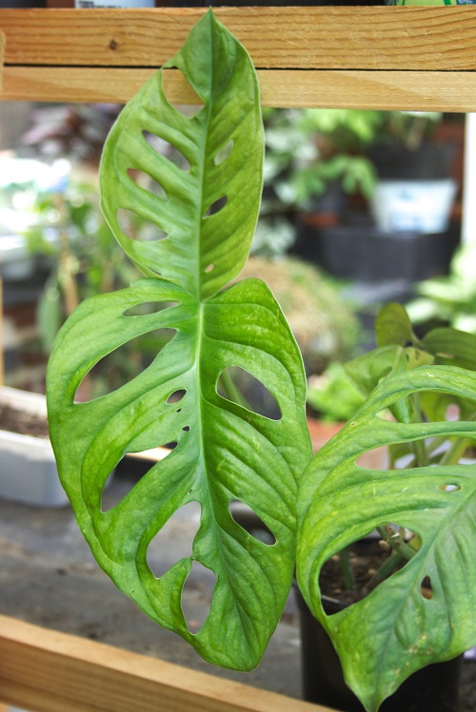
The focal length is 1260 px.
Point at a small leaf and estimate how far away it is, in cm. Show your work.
Pixel: (393, 326)
Endpoints: (387, 304), (399, 345)
Apparent size = √((399 − 387)² + (345 − 304)²) = 43 px
Real size ≈ 4.2 cm
Depth = focal length × real size / apparent size = 1260 × 4.2 / 43 = 123.1 cm
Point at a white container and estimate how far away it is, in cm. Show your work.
Pixel: (413, 205)
Endpoints: (370, 208), (452, 202)
Apparent size = √((452 − 370)² + (208 − 202)²) = 82 px
Real size ≈ 17.0 cm
Depth = focal length × real size / apparent size = 1260 × 17.0 / 82 = 261.2 cm
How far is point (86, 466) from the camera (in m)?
1.127
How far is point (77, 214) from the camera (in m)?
1.839
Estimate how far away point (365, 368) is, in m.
1.192
